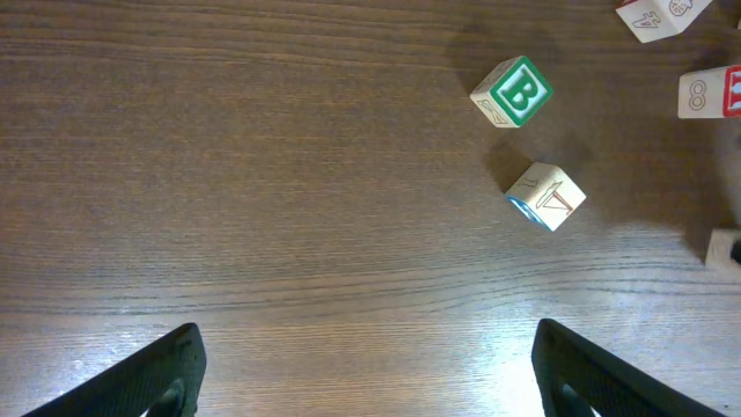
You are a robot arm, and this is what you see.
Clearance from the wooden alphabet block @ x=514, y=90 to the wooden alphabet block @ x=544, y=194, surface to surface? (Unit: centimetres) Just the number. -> 3.5
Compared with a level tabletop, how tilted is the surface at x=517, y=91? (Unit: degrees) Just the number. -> 2
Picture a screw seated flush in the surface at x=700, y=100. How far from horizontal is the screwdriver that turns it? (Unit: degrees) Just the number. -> 1
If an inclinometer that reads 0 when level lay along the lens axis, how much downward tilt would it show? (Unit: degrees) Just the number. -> 77
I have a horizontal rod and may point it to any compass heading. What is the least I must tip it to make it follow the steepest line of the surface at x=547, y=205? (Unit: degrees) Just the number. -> 1
